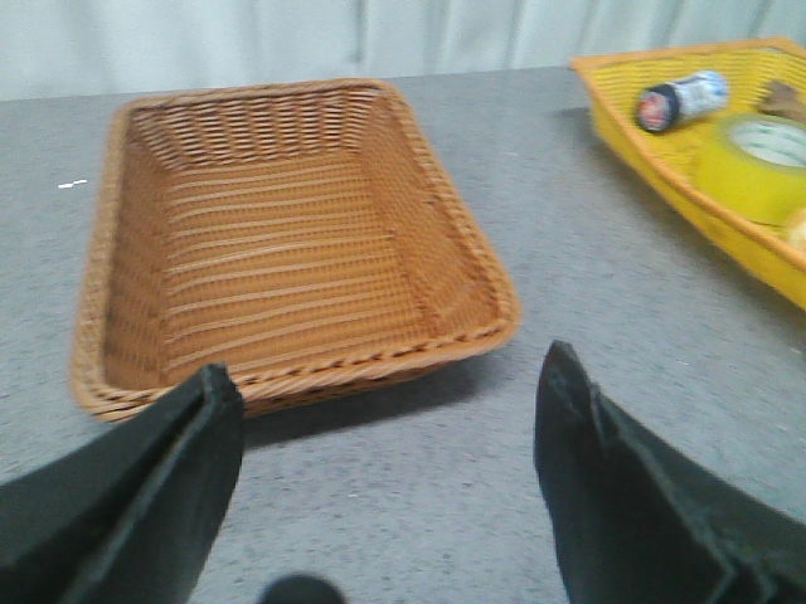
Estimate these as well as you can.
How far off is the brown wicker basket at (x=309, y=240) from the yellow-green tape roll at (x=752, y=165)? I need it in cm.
36.4 cm
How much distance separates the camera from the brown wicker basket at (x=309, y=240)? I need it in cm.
48.2 cm
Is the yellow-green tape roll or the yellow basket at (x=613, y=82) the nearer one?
the yellow-green tape roll
